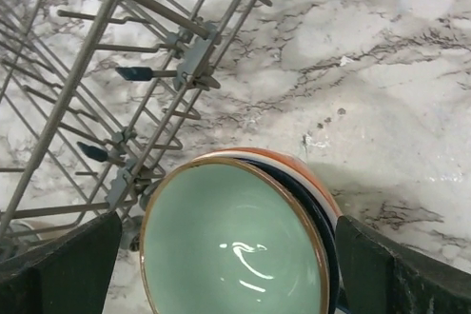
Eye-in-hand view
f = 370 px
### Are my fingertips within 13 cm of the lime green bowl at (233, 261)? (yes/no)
yes

